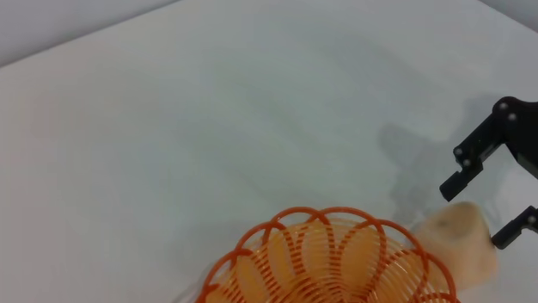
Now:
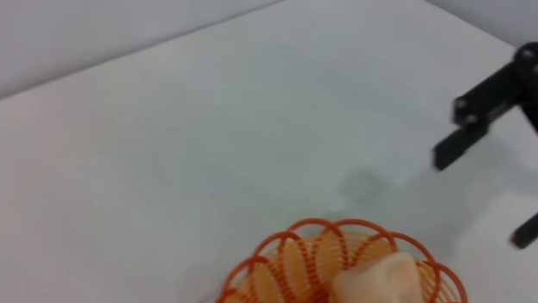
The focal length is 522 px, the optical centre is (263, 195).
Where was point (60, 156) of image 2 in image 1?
[31, 138]
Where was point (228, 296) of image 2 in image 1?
[209, 292]
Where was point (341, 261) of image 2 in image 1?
[328, 249]
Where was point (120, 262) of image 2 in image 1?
[97, 252]
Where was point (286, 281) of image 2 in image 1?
[270, 273]
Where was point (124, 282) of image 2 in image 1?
[100, 274]
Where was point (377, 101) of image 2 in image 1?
[366, 74]
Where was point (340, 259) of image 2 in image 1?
[327, 247]
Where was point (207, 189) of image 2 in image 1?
[189, 172]
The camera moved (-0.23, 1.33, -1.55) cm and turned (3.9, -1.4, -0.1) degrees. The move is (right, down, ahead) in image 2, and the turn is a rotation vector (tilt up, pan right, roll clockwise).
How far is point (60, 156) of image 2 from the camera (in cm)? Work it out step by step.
Match in image 1: (31, 138)
Lens distortion: small
Corrected for the turn = (31, 138) rotated by (-3.9, 1.4, 0.1) degrees = (47, 174)
Shift in y = 174 - 156 = 18 px
Pixels from centre = 174 - 195 = -21 px
Depth = (focal length * move down - pixels from centre * move ahead) / shift = (522 * 1.33 - (-21) * (-1.55)) / 18 = (694.26 - 32.55) / 18 = 661.71 / 18 = 36.8 cm
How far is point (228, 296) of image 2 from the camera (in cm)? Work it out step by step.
Match in image 1: (209, 292)
Lens distortion: small
Corrected for the turn = (209, 292) rotated by (-3.9, 1.4, 0.1) degrees = (221, 329)
Shift in y = 329 - 296 = 33 px
Pixels from centre = 329 - 195 = 134 px
Depth = (focal length * move down - pixels from centre * move ahead) / shift = (522 * 1.33 - 134 * (-1.55)) / 33 = (694.26 - (-207.7)) / 33 = 901.96 / 33 = 27.3 cm
